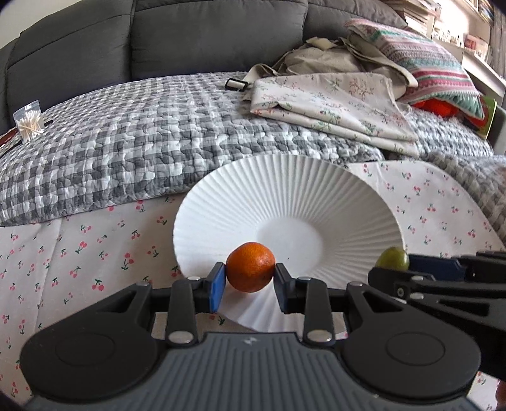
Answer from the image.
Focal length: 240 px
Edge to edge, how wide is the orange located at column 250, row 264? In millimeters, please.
Approx. 33 millimeters
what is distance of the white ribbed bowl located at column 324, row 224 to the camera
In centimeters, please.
Approx. 24.7 centimeters
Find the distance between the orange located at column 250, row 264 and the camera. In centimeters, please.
Approx. 13.8 centimeters
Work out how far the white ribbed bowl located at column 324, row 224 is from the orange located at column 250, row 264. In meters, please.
Approx. 0.136 meters
